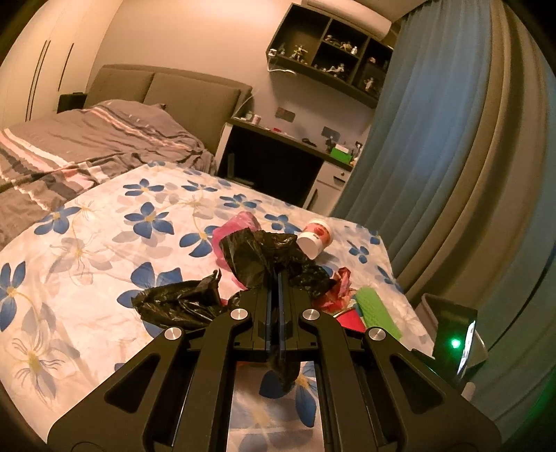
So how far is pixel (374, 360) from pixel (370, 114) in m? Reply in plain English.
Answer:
Straight-line distance, pixel (374, 360) to pixel (370, 114): 2.14 m.
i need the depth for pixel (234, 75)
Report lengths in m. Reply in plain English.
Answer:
In this image, the depth of pixel (234, 75) is roughly 1.55 m.
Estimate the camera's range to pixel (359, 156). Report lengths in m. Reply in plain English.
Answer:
Pixel (359, 156) lies at roughly 1.30 m from the camera.
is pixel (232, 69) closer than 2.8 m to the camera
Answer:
Yes
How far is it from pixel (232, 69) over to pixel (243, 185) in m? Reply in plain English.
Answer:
As the crow flies, pixel (232, 69) to pixel (243, 185) is 1.10 m.
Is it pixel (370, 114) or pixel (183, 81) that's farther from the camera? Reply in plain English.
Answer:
Of pixel (370, 114) and pixel (183, 81), the more remote from the camera is pixel (370, 114).
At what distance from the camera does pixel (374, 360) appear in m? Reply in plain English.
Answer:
The distance between the lens and pixel (374, 360) is 0.05 m.
